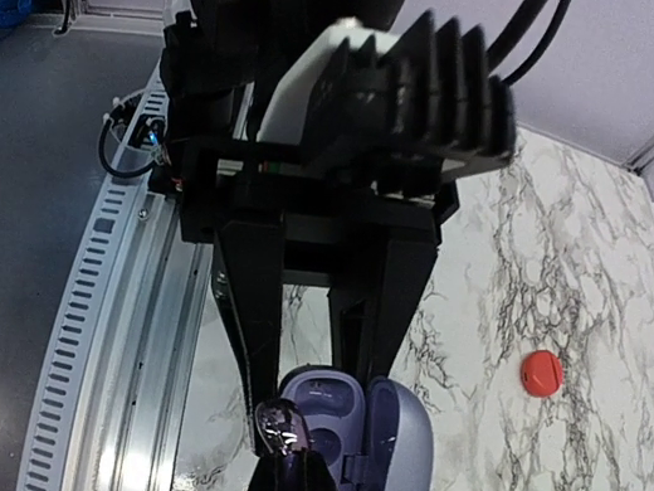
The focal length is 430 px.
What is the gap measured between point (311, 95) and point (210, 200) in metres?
0.06

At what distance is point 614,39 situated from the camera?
0.51 meters

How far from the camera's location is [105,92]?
445mm

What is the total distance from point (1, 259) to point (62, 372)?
0.422ft

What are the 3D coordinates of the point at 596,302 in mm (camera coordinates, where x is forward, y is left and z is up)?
(483, -348, -71)

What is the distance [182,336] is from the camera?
1.128ft

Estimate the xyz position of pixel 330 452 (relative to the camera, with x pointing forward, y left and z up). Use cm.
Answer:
(12.3, -0.2, -6.3)

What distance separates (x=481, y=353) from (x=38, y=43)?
674 mm

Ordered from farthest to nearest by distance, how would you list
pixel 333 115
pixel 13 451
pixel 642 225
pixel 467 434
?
1. pixel 642 225
2. pixel 467 434
3. pixel 13 451
4. pixel 333 115

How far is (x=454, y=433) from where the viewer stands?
0.36m

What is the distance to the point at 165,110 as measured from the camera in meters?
0.45

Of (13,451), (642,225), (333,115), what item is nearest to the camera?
(333,115)

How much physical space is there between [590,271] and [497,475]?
0.989 ft

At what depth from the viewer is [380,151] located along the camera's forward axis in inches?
3.23

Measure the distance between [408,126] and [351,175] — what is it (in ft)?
0.13

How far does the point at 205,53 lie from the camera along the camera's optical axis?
1.051 feet

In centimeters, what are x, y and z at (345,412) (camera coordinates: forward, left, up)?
(12.6, -0.6, -5.1)

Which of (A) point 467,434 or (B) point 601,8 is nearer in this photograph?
(A) point 467,434

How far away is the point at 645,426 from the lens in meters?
0.42

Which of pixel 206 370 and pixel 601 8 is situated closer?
pixel 206 370

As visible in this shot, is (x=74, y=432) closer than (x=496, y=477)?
Yes

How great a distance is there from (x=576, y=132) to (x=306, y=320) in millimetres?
625

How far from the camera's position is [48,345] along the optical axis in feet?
1.01
